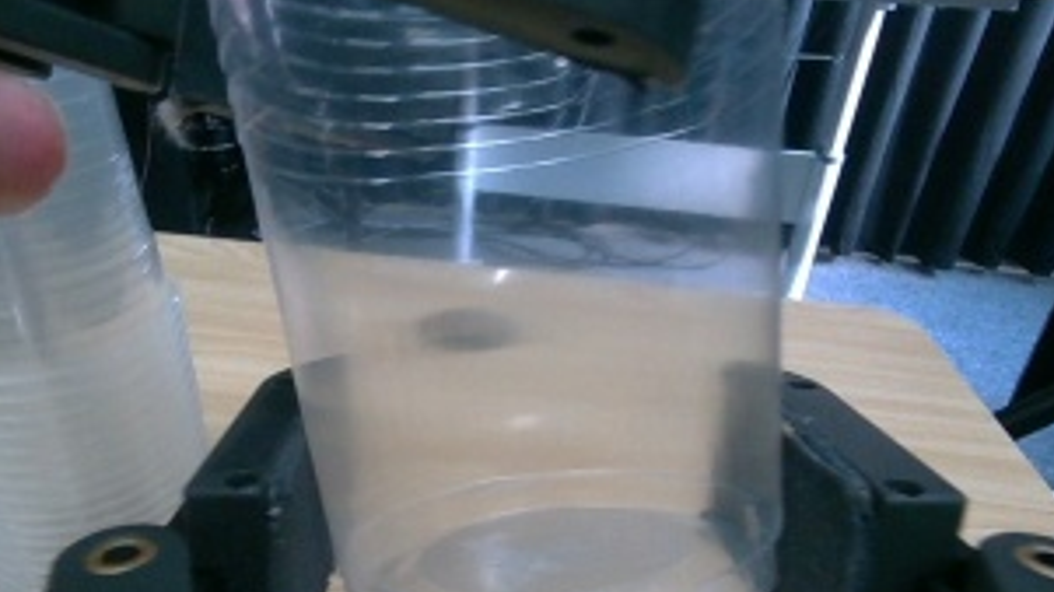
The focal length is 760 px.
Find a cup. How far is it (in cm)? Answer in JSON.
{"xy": [516, 204], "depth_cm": 7.0}
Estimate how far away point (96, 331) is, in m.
0.179
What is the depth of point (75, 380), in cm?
17.9
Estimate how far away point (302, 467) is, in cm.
8.0
